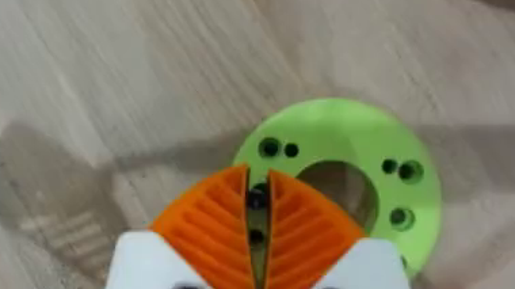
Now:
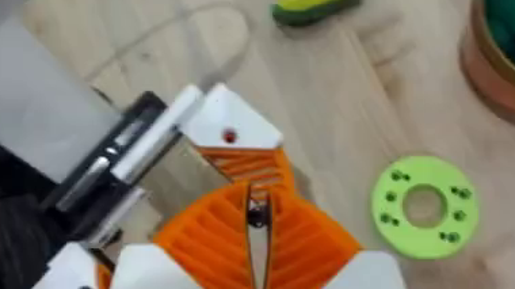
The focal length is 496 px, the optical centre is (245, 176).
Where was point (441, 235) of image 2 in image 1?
hidden
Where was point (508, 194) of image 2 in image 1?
[500, 153]
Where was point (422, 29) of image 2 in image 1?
out of view
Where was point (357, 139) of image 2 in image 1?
[192, 80]
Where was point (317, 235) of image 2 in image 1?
on the gripper
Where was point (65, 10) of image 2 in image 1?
out of view
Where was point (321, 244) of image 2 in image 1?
on the gripper
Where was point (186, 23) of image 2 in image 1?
out of view
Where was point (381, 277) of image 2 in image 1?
on the gripper
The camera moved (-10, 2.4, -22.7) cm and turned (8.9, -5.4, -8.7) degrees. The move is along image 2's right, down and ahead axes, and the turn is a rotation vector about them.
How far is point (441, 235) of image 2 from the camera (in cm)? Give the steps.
In image 1: hidden, so can't triangulate
Depth ≈ 42.3 cm
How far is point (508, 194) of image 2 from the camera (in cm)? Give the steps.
In image 1: (500, 153)
Lens distortion: small
With the camera's turn undone = (500, 153) rotated by (-8.9, 5.4, 8.7) degrees = (560, 276)
Disparity in y = 276 - 194 = 82 px
Pixels from centre = 276 - 176 = 100 px
Depth = (focal length × move down - pixels from centre × move ahead) / disparity = (496 × 2.4 - 100 × (-22.7)) / 82 = (1190.4 - (-2270)) / 82 = 3460.4 / 82 = 42.2 cm
